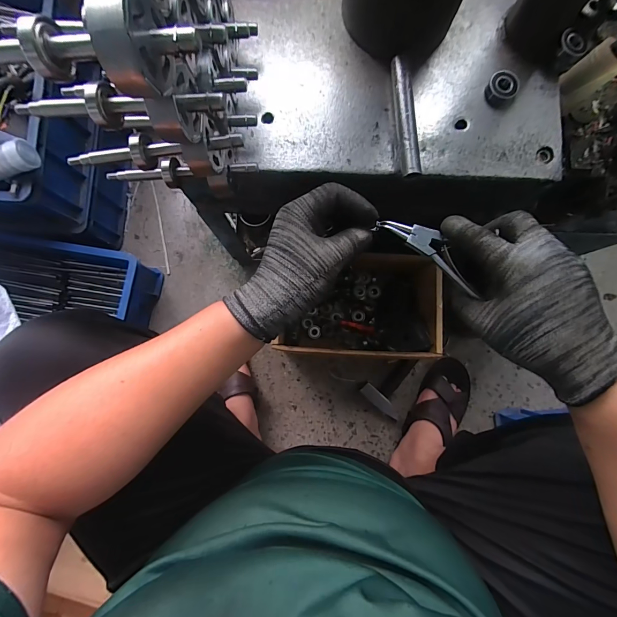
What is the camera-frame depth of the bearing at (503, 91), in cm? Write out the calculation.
Edges: (501, 70), (501, 108)
Actual span parallel to the image plane ≈ 4.4 cm
Apparent span = 108 - 70 = 38 px
Focal length ≈ 330 px
Distance = focal length × actual span / apparent span = 330 × 4.4 / 38 = 38.2 cm
